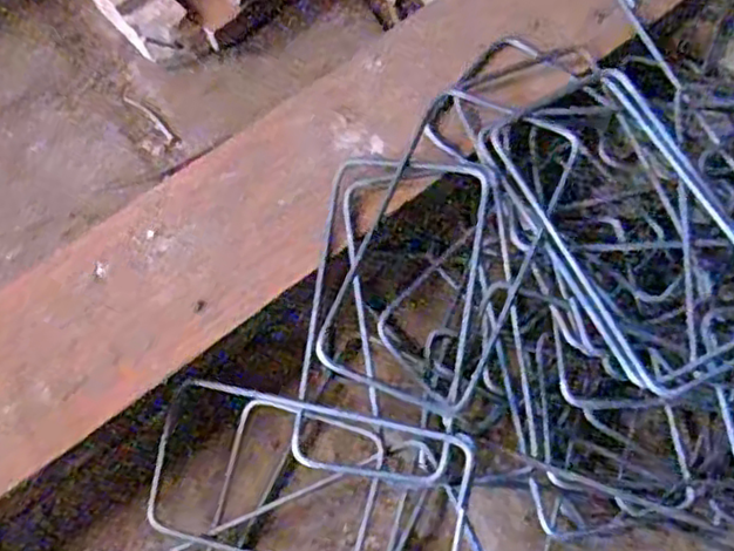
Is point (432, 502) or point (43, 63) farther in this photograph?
point (43, 63)

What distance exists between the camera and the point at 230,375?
19.18 inches

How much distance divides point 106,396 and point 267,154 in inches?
7.37

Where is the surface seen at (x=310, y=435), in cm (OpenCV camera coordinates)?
(-3.9, 11.0, 51.7)

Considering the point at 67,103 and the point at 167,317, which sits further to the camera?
the point at 67,103

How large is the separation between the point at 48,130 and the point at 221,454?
0.298 m

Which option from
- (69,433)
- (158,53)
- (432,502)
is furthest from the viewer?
(158,53)

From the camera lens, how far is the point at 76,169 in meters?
0.597

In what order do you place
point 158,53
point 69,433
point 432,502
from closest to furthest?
point 69,433 → point 432,502 → point 158,53

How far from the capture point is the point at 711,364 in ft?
1.485

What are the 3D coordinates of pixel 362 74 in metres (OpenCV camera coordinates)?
(-0.003, -0.140, 0.537)

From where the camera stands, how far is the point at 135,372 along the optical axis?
468 mm

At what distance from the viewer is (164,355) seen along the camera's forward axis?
1.550 ft

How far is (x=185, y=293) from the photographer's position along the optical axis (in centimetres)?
48.5

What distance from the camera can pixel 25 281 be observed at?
19.09 inches

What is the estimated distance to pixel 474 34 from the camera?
54.8 centimetres

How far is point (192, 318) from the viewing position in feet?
1.576

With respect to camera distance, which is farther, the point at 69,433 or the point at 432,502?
the point at 432,502

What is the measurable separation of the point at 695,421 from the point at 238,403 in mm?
309

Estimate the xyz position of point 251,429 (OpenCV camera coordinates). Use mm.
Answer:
(-76, 102, 497)

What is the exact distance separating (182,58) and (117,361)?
0.258 metres
